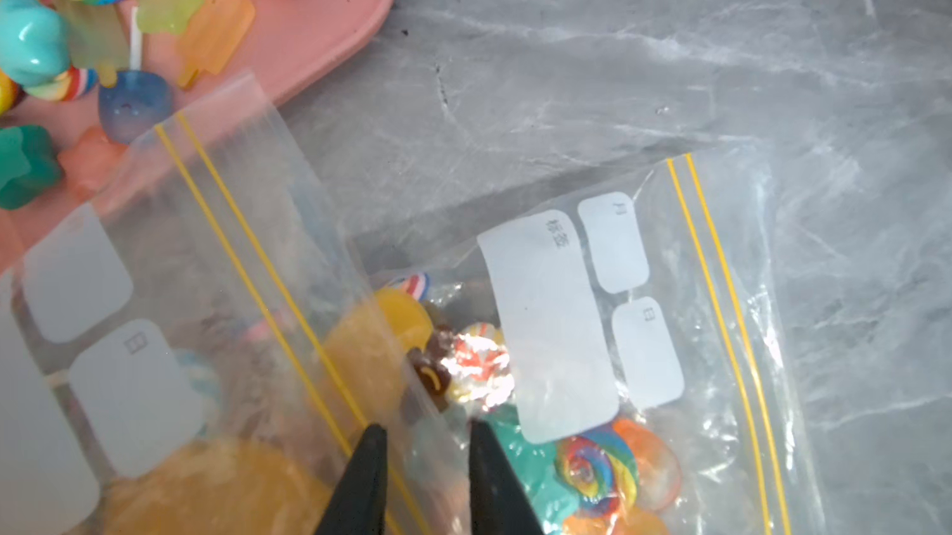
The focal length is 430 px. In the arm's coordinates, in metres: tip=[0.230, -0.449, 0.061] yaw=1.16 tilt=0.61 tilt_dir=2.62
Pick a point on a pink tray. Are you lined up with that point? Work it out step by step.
Pink tray: pixel (319, 18)
Where the gripper would land if lowered straight down: (429, 436)
Gap right in the image ≈ -0.034 m
Gap up in the image ≈ 0.114 m
Image right, in the arm's axes = (cos(yaw), sin(yaw)) = (cos(1.16), sin(1.16)) = (0.399, 0.917)
Image up, in the arm's axes = (-sin(yaw), cos(yaw)) = (-0.917, 0.399)
Move = gap right × image right + gap up × image up = -0.034 × (0.399, 0.917) + 0.114 × (-0.917, 0.399) = (-0.118, 0.014) m
New position = tip + move = (0.230, -0.449) + (-0.118, 0.014) = (0.112, -0.435) m
Length of the move = √((-0.118)² + 0.014²) = 0.119 m
Lined up (within 0.02 m)? 0.119 ≥ 0.02, so no
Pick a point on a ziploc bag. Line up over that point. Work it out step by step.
Ziploc bag: pixel (120, 427)
Where the gripper would land if lowered straight down: (429, 436)
Gap right in the image ≈ -0.065 m
Gap up in the image ≈ 0.007 m
Image right, in the arm's axes = (cos(yaw), sin(yaw)) = (cos(1.16), sin(1.16)) = (0.399, 0.917)
Image up, in the arm's axes = (-sin(yaw), cos(yaw)) = (-0.917, 0.399)
Move = gap right × image right + gap up × image up = -0.065 × (0.399, 0.917) + 0.007 × (-0.917, 0.399) = (-0.032, -0.057) m
New position = tip + move = (0.230, -0.449) + (-0.032, -0.057) = (0.198, -0.506) m
Length of the move = √((-0.032)² + (-0.057)²) = 0.065 m
Lined up before moving (within 0.02 m)? 0.065 ≥ 0.02, so no
